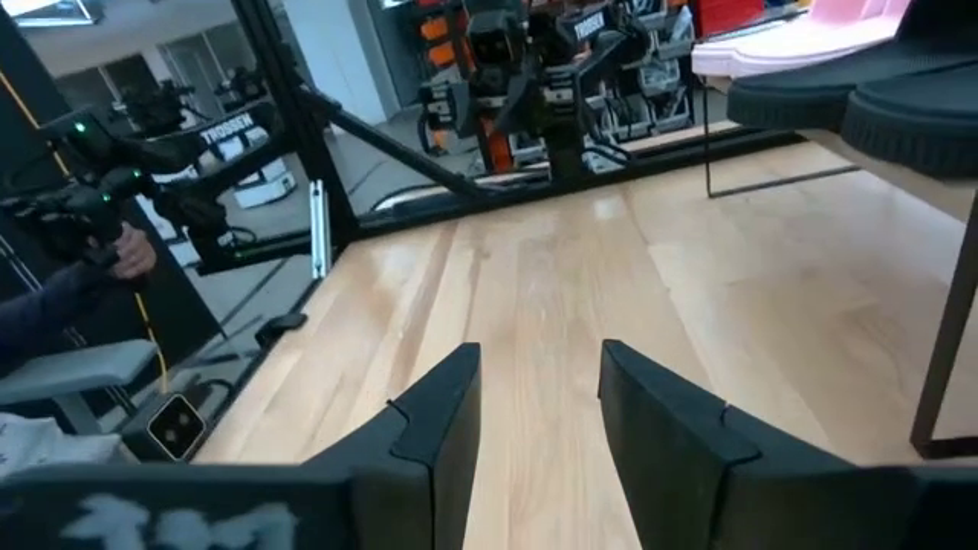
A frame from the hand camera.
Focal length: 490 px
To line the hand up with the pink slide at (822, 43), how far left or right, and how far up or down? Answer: The end effector points straight at the pink slide at (822, 43) after shifting 23.8cm right and 9.2cm up.
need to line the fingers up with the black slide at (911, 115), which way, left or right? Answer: To bring the tool in line with the black slide at (911, 115), nudge it right.
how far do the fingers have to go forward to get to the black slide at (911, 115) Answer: Ignoring sideways offset, the black slide at (911, 115) is ahead of the fingertips along the gripper's pointing direction by 11.5cm.
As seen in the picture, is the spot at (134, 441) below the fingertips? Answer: Yes.
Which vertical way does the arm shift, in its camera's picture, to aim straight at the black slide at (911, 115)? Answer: In my own camera frame, to point at the black slide at (911, 115) I have to go up.
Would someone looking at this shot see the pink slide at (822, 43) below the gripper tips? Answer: No.
